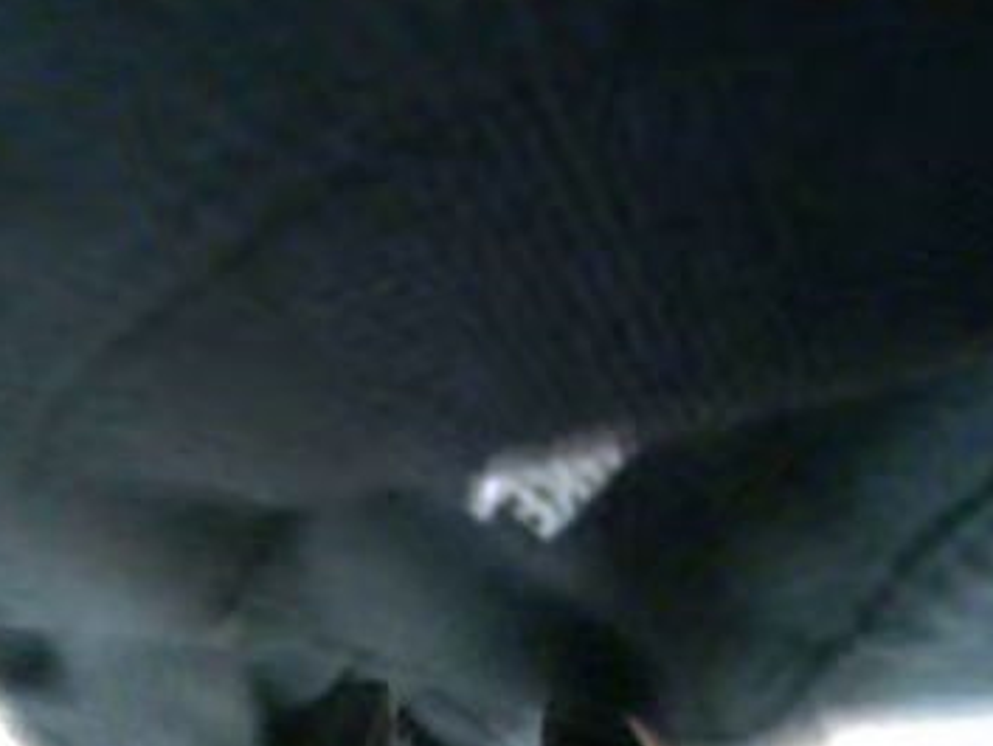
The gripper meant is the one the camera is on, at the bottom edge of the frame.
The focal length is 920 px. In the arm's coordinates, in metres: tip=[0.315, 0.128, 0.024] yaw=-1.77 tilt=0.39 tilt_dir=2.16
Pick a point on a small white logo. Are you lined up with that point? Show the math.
Small white logo: pixel (538, 485)
Spot straight below the gripper: (544, 499)
Error right in the picture: about 0.000 m
Error up in the picture: about 0.002 m
Picture right, in the arm's axes = (cos(yaw), sin(yaw)) = (cos(-1.77), sin(-1.77)) = (-0.198, -0.980)
Picture up, in the arm's axes = (-sin(yaw), cos(yaw)) = (0.980, -0.198)
Move = error right * picture right + error up * picture up = 0.000 * (-0.198, -0.980) + 0.002 * (0.980, -0.198) = (0.002, 0.000) m
New position = tip + move = (0.315, 0.128) + (0.002, 0.000) = (0.317, 0.128) m
Distance to move = sqrt(0.002^2 + 0.000^2) = 0.002 m
Lined up (within 0.02 m)? 0.002 < 0.02, so yes
